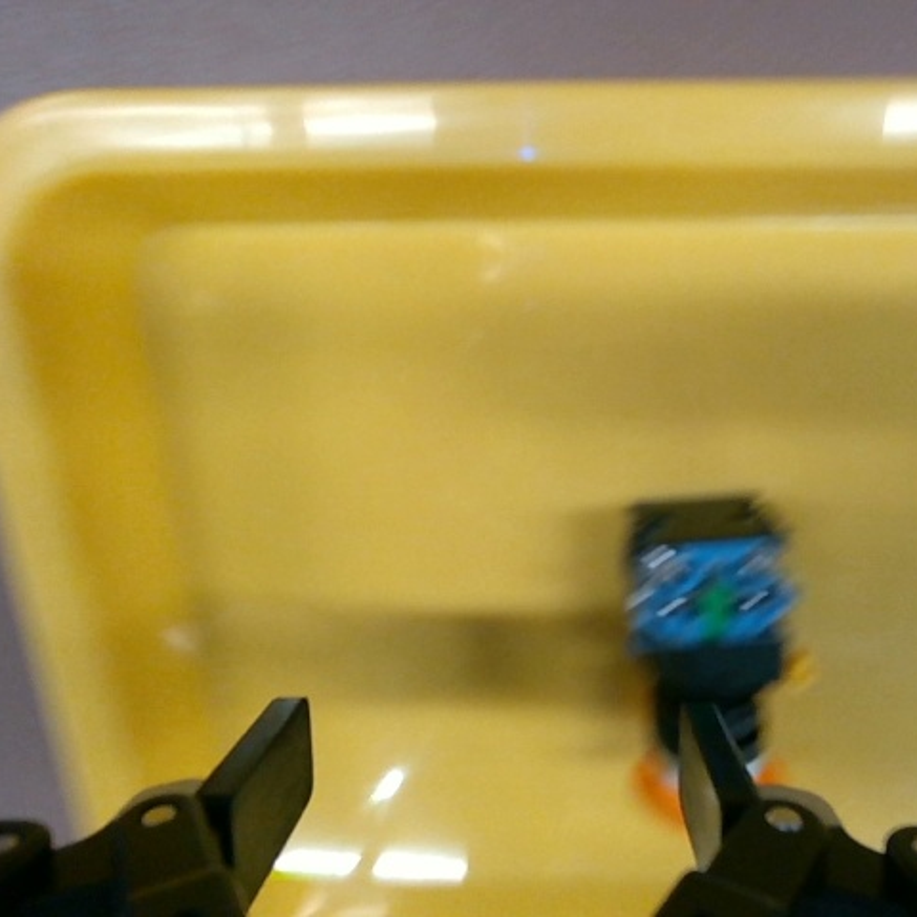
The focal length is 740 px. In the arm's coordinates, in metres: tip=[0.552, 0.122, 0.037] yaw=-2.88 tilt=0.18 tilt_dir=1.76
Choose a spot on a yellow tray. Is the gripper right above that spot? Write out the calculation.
Yellow tray: at (316, 381)
Going straight down, the gripper lands at: (511, 640)
Error right in the picture ≈ -0.046 m
Error up in the picture ≈ 0.072 m
Picture right, in the arm's axes = (cos(yaw), sin(yaw)) = (cos(-2.88), sin(-2.88)) = (-0.966, -0.259)
Picture up, in the arm's axes = (-sin(yaw), cos(yaw)) = (0.259, -0.966)
Move = error right × picture right + error up × picture up = -0.046 × (-0.966, -0.259) + 0.072 × (0.259, -0.966) = (0.063, -0.058) m
Goal = tip + move = (0.552, 0.122) + (0.063, -0.058) = (0.615, 0.064) m
Distance to move = √(0.063² + (-0.058)²) = 0.086 m
Lined up (within 0.02 m)? 0.086 ≥ 0.02, so no
